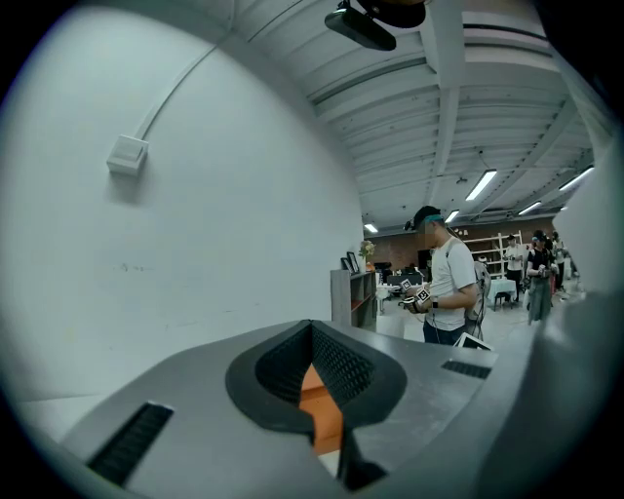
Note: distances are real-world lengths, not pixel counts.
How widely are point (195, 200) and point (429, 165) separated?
10.154 ft

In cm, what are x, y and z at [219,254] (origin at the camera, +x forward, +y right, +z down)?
(40.2, -27.5, 1.8)

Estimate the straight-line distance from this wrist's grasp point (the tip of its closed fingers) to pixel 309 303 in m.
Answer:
0.671

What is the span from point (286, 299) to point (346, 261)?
673mm

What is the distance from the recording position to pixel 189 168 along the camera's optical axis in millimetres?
326

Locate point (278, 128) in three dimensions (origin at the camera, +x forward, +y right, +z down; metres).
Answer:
(0.652, -0.177, -0.652)

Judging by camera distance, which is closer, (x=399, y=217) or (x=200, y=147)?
(x=200, y=147)

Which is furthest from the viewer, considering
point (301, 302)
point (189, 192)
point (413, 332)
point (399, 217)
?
point (399, 217)

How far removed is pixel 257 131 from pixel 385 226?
14.824ft

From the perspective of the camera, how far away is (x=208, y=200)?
37.8 centimetres

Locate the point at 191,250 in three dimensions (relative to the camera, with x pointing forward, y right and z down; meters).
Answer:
(0.334, -0.323, 0.005)

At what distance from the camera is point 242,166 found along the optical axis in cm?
47.8

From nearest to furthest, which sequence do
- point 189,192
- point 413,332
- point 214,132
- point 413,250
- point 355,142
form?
1. point 189,192
2. point 214,132
3. point 355,142
4. point 413,332
5. point 413,250

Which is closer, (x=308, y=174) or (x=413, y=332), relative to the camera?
(x=308, y=174)

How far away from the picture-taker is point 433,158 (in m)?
1.729

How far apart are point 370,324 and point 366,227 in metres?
3.228

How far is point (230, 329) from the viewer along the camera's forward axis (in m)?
0.393

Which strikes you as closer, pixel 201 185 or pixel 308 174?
pixel 201 185

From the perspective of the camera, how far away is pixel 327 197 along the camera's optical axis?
102.8 cm

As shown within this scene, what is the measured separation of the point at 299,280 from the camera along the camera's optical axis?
0.696m

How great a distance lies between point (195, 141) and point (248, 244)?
387 millimetres

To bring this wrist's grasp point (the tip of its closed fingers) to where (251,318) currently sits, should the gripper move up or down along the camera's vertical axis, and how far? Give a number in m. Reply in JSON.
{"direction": "down", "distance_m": 0.187}

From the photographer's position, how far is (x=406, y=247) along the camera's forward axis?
375.3 centimetres

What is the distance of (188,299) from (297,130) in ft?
3.483

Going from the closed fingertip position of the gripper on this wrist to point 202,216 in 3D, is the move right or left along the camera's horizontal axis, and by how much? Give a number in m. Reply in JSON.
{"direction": "left", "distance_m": 0.322}

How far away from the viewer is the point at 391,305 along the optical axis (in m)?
3.517

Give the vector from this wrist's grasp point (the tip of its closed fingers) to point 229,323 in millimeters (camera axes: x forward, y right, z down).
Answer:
(285, -261, 178)
